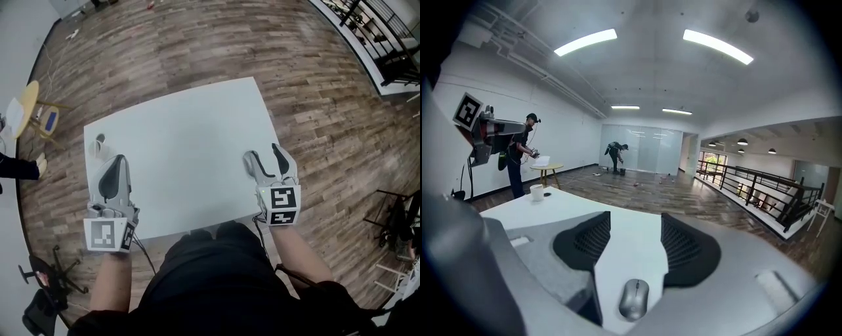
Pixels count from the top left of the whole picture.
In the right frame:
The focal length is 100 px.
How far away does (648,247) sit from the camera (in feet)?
0.914

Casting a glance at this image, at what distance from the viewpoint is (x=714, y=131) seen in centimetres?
298.2

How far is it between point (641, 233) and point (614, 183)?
8.258 feet

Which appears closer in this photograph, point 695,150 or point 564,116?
point 564,116

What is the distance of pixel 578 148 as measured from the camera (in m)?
3.393

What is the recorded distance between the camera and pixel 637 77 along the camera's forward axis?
246.8cm

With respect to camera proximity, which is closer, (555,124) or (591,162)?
(555,124)

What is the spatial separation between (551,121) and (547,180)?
161.9 cm

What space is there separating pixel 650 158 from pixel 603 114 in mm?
2790

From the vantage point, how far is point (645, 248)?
0.276 metres

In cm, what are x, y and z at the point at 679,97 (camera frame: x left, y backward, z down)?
(-159.1, -305.6, -255.9)

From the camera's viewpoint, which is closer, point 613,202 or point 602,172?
point 613,202

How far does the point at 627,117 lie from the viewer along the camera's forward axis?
14.033 feet

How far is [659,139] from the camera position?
4.262 meters

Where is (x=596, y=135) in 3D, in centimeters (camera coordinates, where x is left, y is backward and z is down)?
(182.9, -426.4, -147.6)

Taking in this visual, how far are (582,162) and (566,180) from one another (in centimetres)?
146.8

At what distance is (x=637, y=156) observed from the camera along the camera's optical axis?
4.522 metres
